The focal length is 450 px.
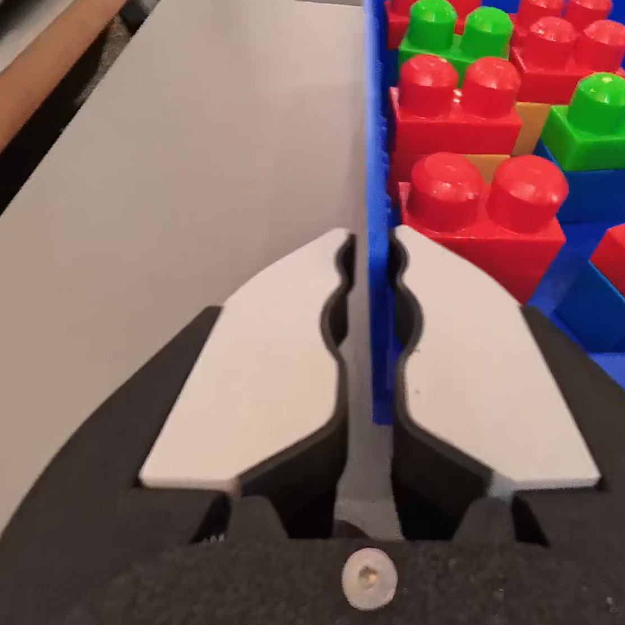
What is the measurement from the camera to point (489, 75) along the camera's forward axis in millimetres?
191

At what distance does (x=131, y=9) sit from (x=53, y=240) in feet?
1.094

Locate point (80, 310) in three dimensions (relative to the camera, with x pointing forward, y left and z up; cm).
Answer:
(22.3, 10.3, 0.3)

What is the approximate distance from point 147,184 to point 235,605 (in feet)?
0.843

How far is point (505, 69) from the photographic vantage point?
192mm

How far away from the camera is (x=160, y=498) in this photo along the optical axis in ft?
0.220

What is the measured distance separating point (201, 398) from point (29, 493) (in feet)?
0.079

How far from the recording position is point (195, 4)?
15.95 inches

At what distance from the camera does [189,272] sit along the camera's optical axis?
233 millimetres

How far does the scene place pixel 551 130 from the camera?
20.8 cm

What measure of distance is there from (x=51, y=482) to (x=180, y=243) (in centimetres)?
18.6

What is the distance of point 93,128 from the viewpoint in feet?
0.985

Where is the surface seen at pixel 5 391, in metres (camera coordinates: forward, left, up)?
(0.204, 0.119, -0.029)

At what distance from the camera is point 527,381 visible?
0.074 metres

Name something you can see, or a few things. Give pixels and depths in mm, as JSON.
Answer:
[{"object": "grey table", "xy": [83, 252], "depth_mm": 243}, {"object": "blocks", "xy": [484, 211], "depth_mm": 164}]
